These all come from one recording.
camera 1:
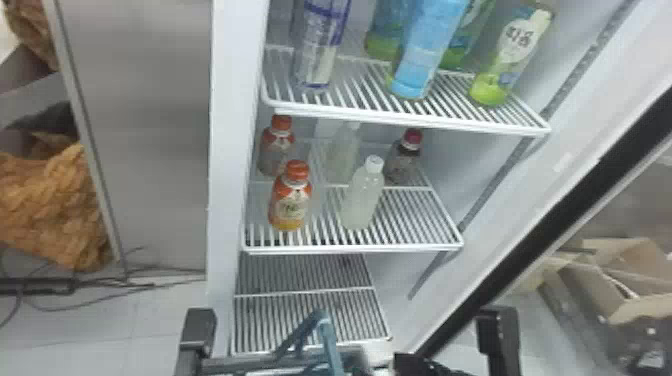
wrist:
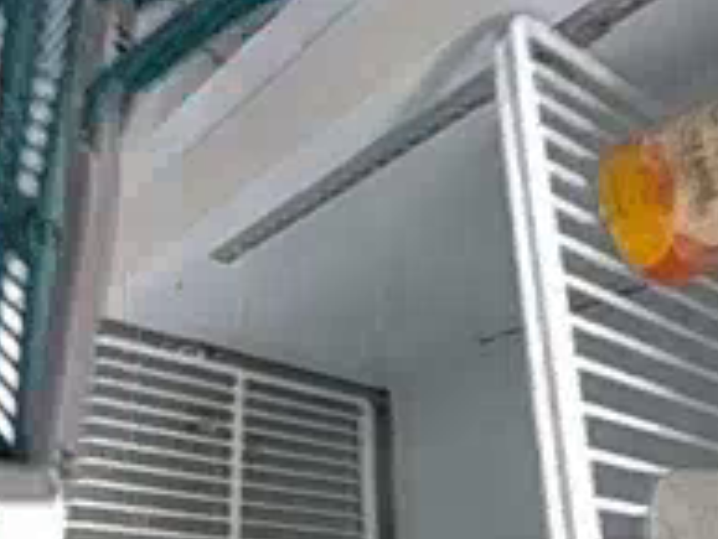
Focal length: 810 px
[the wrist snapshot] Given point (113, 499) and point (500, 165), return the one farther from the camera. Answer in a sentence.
The more distant is point (113, 499).
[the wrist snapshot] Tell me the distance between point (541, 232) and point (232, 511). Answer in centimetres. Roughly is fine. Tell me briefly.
Close to 49 cm.
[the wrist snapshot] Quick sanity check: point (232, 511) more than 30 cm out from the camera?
Yes.
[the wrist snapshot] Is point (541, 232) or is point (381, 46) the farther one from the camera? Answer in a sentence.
It would be point (381, 46).
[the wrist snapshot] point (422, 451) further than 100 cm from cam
No.
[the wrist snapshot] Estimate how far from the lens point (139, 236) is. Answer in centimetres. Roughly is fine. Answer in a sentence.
It's about 56 cm away.
